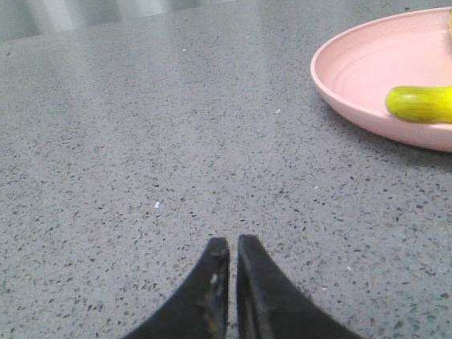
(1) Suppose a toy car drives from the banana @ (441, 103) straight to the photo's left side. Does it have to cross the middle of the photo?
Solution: yes
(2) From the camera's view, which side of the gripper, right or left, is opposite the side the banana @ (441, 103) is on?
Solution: left
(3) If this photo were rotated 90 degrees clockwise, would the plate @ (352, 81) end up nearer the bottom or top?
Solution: bottom
